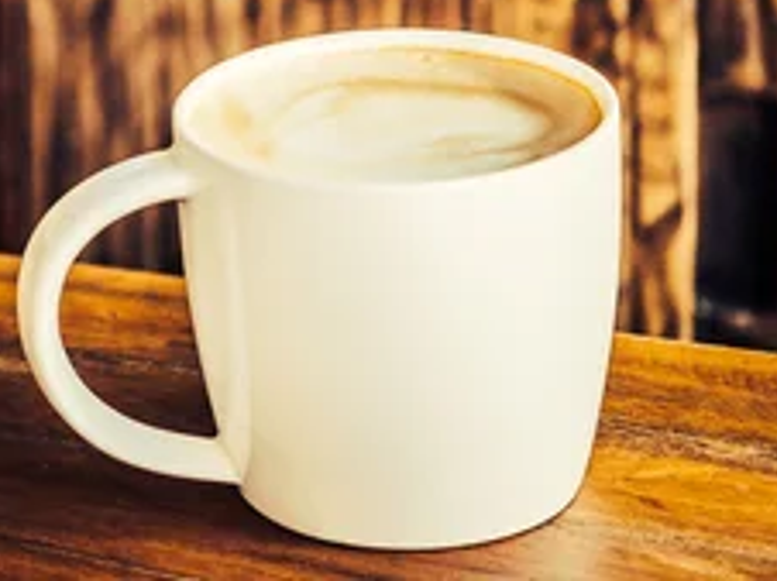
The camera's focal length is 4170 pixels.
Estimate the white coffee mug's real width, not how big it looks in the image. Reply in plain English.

The real width of the white coffee mug is roughly 11.4cm.

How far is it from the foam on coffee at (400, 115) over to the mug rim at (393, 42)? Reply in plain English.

Taking depth into account, the foam on coffee at (400, 115) and the mug rim at (393, 42) are 2.8cm apart.

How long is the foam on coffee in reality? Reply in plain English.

The object referred to as the foam on coffee is roughly 8.0cm long.

